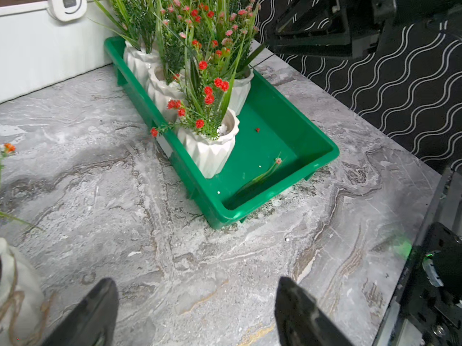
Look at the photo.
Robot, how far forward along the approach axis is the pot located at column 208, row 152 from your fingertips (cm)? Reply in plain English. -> The along-axis distance from the fingertips to the pot located at column 208, row 152 works out to 22.2 centimeters.
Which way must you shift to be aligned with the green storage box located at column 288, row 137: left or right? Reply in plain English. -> Relative to my fingers, the green storage box located at column 288, row 137 is on my right.
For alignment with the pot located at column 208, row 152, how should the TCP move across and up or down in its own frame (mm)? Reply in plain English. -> Aligning the claw with the pot located at column 208, row 152 in the gripper's own frame takes 14 millimeters right and 48 millimeters down.
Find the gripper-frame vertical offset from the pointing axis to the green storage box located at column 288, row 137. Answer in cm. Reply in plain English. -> In gripper coordinates, the vertical correction needed to align with the green storage box located at column 288, row 137 is 8.0 centimeters down.
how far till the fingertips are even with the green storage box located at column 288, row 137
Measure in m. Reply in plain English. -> Counting only the direction the gripper points, the green storage box located at column 288, row 137 is ahead of the jaw tips by 0.350 meters.
